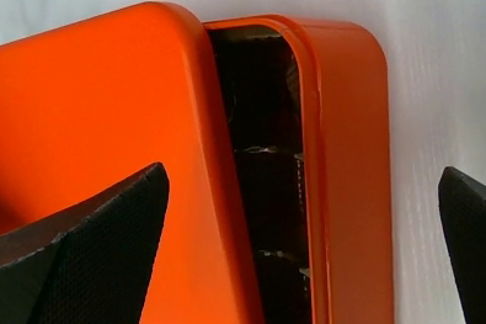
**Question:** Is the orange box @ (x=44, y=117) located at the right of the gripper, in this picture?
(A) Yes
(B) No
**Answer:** B

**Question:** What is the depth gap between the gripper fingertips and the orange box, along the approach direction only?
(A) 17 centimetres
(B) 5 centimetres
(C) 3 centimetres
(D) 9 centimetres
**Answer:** B

